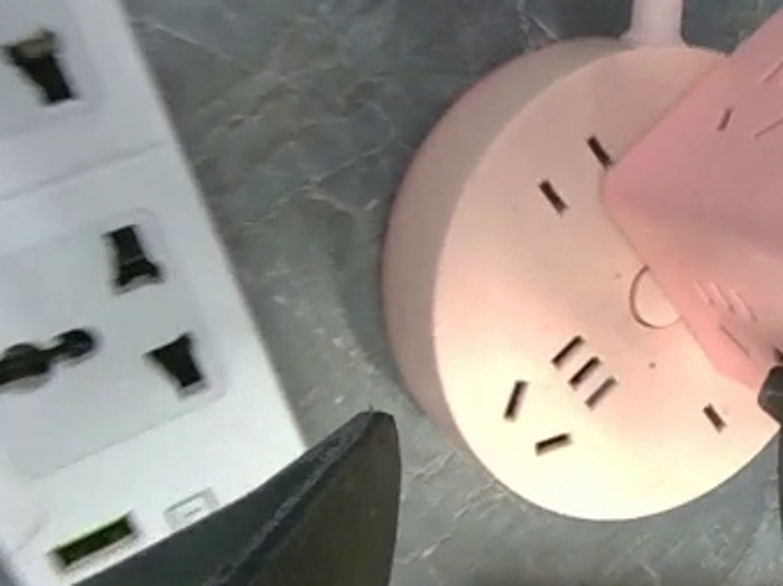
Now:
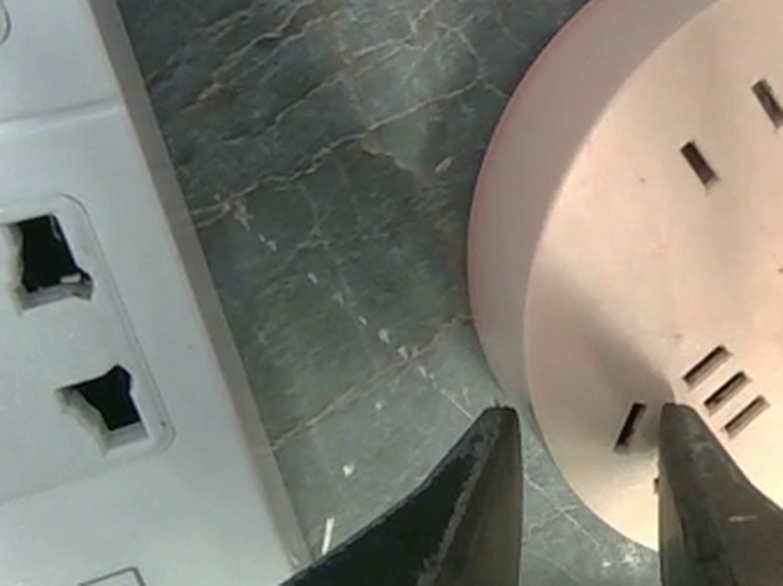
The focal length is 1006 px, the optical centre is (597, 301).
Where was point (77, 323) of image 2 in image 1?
[155, 302]
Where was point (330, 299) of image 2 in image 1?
[295, 315]
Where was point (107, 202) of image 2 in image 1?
[172, 214]
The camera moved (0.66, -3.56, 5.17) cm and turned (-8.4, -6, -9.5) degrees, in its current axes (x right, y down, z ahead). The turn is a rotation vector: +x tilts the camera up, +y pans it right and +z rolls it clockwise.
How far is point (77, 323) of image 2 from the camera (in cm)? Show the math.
Same point in image 1: (155, 302)
Lens distortion: small
With the camera's turn undone = (155, 302) rotated by (8.4, 6, 9.5) degrees = (287, 94)
Disparity in y = 94 - 323 = -229 px
Pixels from centre = 94 - 301 = -207 px
Depth = (focal length * move down - pixels from centre * move ahead) / disparity = (1006 * (-3.56) - (-207) * 5.17) / (-229) = (-3581.36 - (-1070.19)) / (-229) = -2511.17 / (-229) = 11.0 cm
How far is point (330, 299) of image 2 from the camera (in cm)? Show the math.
Same point in image 1: (295, 315)
Lens distortion: small
With the camera's turn undone = (295, 315) rotated by (8.4, 6, 9.5) degrees = (417, 128)
Disparity in y = 128 - 299 = -171 px
Pixels from centre = 128 - 301 = -173 px
Depth = (focal length * move down - pixels from centre * move ahead) / disparity = (1006 * (-3.56) - (-173) * 5.17) / (-171) = (-3581.36 - (-894.41)) / (-171) = -2686.95 / (-171) = 15.7 cm
